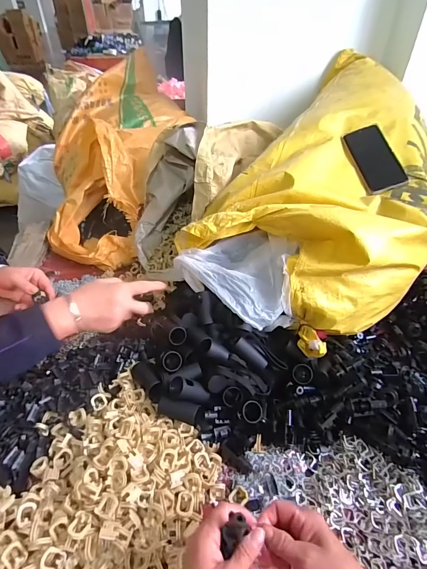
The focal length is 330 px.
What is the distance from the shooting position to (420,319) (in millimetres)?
653

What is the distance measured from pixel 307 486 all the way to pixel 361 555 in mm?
90

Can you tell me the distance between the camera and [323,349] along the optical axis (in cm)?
53.2

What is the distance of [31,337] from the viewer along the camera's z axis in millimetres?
469

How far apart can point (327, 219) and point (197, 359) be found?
30.5 centimetres

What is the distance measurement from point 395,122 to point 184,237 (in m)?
0.522

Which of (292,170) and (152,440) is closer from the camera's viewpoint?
(152,440)

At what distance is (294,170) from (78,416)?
590mm

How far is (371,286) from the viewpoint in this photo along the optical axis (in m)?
0.536

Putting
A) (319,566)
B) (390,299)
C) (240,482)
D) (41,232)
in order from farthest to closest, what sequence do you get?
(41,232) > (390,299) > (240,482) > (319,566)

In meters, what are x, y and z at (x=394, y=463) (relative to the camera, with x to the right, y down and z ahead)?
(0.256, 0.253, 0.461)

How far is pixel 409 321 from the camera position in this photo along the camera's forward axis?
0.664 meters

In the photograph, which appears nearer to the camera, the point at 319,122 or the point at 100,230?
the point at 319,122

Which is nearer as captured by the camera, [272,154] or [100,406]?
[100,406]

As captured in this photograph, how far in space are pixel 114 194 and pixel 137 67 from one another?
59.5cm

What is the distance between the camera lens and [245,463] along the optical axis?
47.1cm

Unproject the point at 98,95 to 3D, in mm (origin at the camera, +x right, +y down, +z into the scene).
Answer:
(-379, -623, 1076)

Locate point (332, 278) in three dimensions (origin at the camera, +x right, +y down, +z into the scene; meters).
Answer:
(0.198, -0.009, 0.540)

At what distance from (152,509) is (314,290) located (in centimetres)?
38.9

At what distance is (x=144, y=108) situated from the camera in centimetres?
103.5

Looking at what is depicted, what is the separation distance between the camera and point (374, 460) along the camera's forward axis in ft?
1.530

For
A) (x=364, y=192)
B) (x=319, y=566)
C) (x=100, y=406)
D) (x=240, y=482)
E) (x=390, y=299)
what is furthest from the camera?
(x=364, y=192)

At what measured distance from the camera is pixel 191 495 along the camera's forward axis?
1.399 ft
